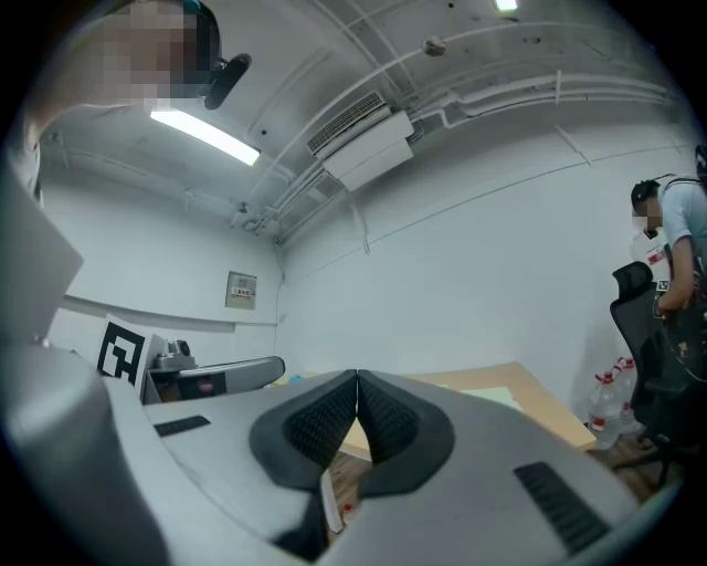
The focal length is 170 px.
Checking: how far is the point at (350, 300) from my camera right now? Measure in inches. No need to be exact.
around 72 in

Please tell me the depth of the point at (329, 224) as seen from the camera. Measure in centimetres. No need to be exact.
around 227 cm

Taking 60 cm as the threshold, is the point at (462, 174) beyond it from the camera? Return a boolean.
true

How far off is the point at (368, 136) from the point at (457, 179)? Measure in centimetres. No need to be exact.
around 98 cm

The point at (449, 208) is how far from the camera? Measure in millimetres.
around 1361 mm

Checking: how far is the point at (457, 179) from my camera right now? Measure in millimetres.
around 1351 mm

